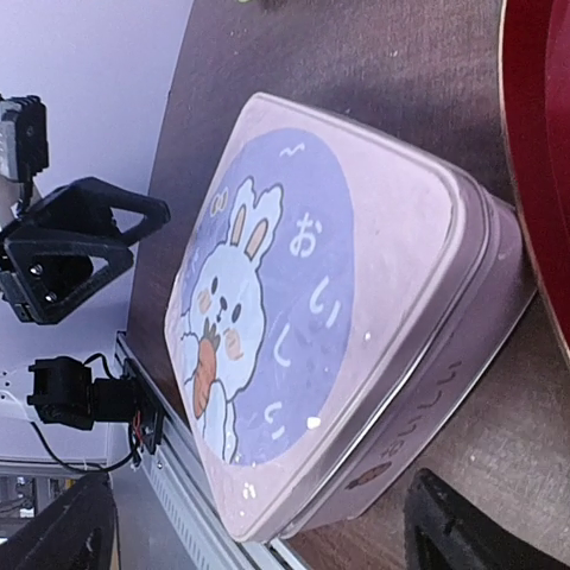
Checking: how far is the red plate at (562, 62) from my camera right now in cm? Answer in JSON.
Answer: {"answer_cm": 11.0}
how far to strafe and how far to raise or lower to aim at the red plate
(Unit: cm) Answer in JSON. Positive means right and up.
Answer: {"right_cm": 12.3, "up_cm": 12.3}
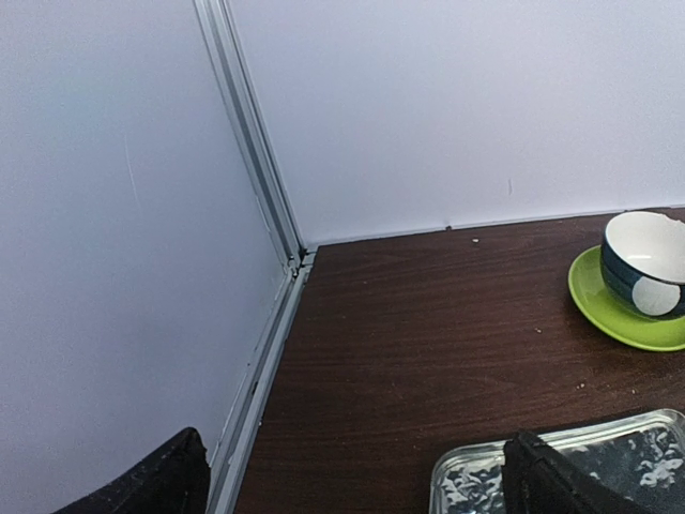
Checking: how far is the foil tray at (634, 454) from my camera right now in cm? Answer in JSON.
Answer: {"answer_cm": 16.7}
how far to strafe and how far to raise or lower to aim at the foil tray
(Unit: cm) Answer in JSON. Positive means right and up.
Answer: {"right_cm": 18.7, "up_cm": -9.6}
